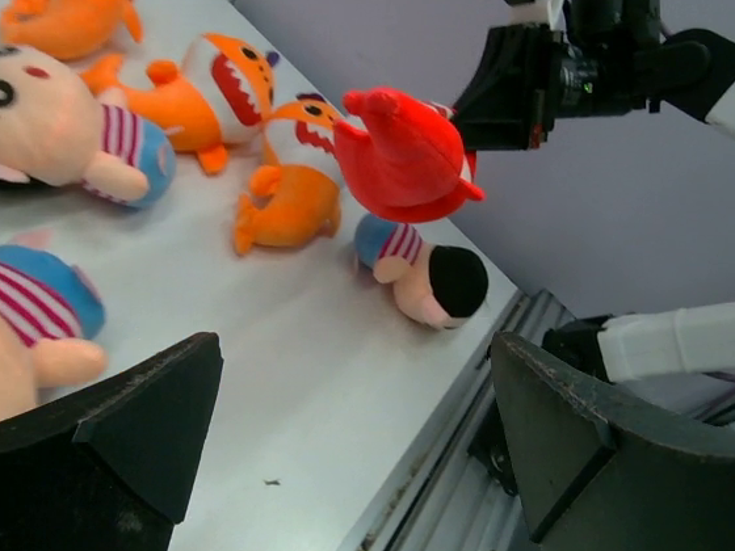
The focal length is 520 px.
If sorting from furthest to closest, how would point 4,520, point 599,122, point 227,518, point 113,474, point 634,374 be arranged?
point 599,122
point 634,374
point 227,518
point 113,474
point 4,520

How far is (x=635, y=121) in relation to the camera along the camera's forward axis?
2.261ft

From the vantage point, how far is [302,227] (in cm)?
54.4

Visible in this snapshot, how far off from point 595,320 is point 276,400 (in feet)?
1.088

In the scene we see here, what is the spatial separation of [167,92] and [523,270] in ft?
1.935

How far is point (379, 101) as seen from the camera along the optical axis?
293mm

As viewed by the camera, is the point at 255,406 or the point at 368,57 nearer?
the point at 255,406

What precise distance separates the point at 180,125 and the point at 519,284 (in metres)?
0.580

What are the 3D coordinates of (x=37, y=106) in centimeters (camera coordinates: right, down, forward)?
(-23.9, -12.2, 37.3)

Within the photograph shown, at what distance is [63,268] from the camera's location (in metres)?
0.329

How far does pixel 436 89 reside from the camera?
81.1 cm

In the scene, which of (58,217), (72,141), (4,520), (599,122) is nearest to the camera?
(4,520)

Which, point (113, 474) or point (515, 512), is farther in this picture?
point (515, 512)

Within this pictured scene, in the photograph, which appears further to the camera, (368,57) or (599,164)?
(368,57)

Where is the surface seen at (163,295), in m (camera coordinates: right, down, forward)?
(-0.175, 0.018, 0.441)

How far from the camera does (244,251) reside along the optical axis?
1.679ft

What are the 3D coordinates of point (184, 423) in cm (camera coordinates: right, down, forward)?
(-4.4, 3.5, 12.2)

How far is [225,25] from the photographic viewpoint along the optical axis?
80.2cm

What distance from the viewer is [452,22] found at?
0.764 metres

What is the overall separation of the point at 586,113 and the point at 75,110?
0.421m

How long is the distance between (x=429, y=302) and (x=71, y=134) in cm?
35.4

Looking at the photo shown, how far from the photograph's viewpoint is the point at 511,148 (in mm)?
446

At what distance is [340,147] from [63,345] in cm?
22.5
